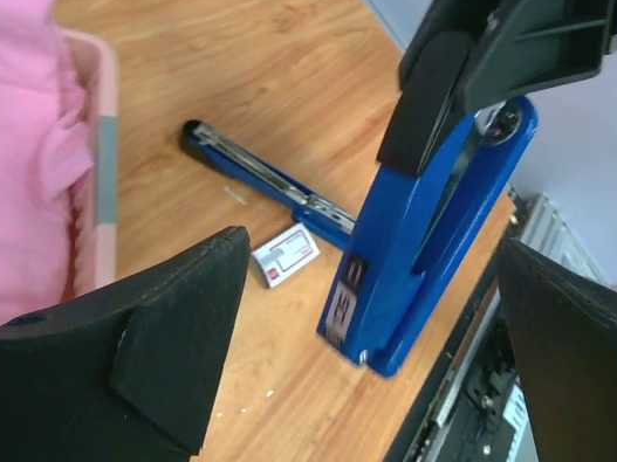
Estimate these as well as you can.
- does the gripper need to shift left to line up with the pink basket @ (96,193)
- Yes
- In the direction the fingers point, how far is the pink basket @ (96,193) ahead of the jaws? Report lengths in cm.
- Around 10.4 centimetres to go.
